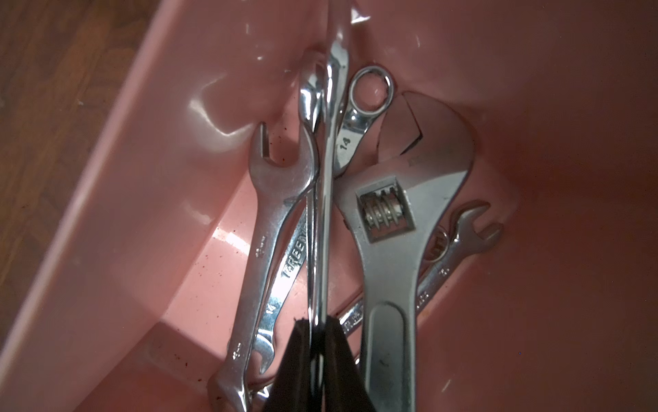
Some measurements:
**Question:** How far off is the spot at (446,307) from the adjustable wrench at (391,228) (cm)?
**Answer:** 7.5 cm

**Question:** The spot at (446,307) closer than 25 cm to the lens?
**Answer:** yes

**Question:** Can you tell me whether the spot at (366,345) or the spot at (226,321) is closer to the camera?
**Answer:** the spot at (366,345)

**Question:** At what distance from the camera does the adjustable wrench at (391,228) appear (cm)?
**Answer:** 10.2 cm

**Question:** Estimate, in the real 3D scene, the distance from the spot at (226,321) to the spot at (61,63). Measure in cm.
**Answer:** 15.2 cm

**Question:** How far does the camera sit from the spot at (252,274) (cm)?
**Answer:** 12.2 cm

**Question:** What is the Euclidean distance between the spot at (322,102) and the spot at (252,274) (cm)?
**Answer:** 8.6 cm

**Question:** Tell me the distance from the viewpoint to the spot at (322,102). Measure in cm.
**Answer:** 9.2 cm

